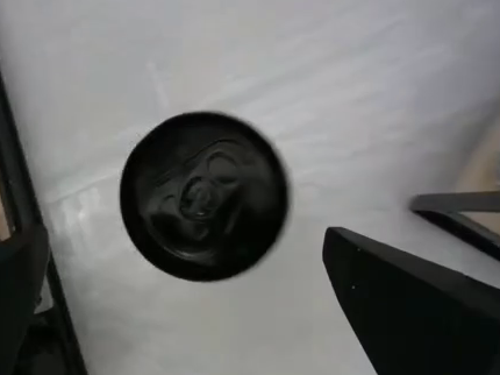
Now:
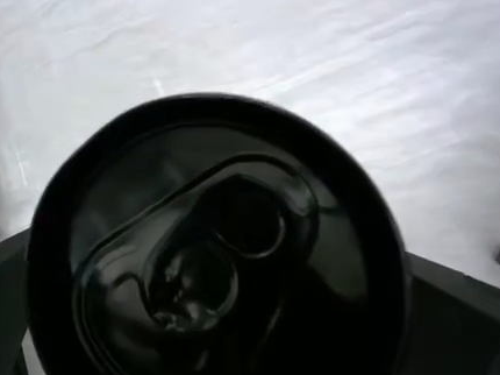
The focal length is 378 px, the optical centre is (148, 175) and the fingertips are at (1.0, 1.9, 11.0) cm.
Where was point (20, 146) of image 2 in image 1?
[53, 135]
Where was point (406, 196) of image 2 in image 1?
[349, 165]
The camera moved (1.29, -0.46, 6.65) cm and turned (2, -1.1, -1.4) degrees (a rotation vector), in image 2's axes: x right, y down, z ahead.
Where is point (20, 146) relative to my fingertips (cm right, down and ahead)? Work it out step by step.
In image 1: (53, 135)
Lens distortion: small
Corrected for the turn = (53, 135) rotated by (-2, 1.1, 1.4) degrees = (62, 146)
Shift in x = 62 - 20 = 42 px
Pixels from centre = 62 - 148 = -86 px
Depth = (focal length * move right - pixels from centre * move ahead) / shift = (378 * 1.29 - (-86) * 6.65) / 42 = (487.62 - (-571.9)) / 42 = 1059.52 / 42 = 25.2 cm
Right of the camera = (x - centre x) * depth / focal length = (20 - 148) * 25.2 / 378 = -8.5 cm
Down from the camera = (y - centre y) * depth / focal length = (146 - 175) * 25.2 / 378 = -1.9 cm
Offset = (right, down, depth) - fingertips = (-8.5, -1.9, 25.2) - (1.0, 1.9, 11.0) = (-9.5, -3.8, 14.2) cm
If I closed now, would that point be between the fingertips? no
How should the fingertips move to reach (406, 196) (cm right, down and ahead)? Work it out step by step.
In image 1: (349, 165)
Lens distortion: small
Corrected for the turn = (349, 165) rotated by (-2, 1.1, 1.4) degrees = (358, 183)
Shift in x = 358 - 406 = -48 px
Pixels from centre = 358 - 148 = 210 px
Depth = (focal length * move right - pixels from centre * move ahead) / shift = (378 * 1.29 - 210 * 6.65) / (-48) = (487.62 - 1396.5) / (-48) = -908.88 / (-48) = 18.9 cm
Right of the camera = (x - centre x) * depth / focal length = (406 - 148) * 18.9 / 378 = 12.9 cm
Down from the camera = (y - centre y) * depth / focal length = (196 - 175) * 18.9 / 378 = 1.1 cm
Offset = (right, down, depth) - fingertips = (12.9, 1.1, 18.9) - (1.0, 1.9, 11.0) = (11.9, -0.8, 7.9) cm
If I closed now, would that point be between the fingertips? no
